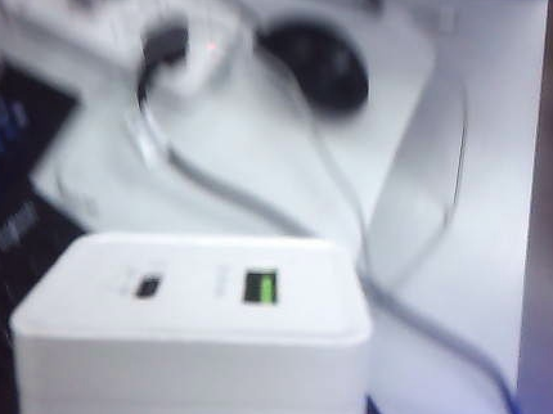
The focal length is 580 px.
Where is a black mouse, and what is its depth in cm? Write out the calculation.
Location: (318, 62)
Edge pixels: (285, 21), (361, 110)
Apparent size = √((361 - 285)² + (110 - 21)²) = 117 px
Physical size ≈ 9.9 cm
Depth = focal length × physical size / apparent size = 580 × 9.9 / 117 = 49.1 cm
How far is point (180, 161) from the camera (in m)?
0.435
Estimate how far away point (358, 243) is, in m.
0.420
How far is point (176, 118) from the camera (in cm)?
46.2
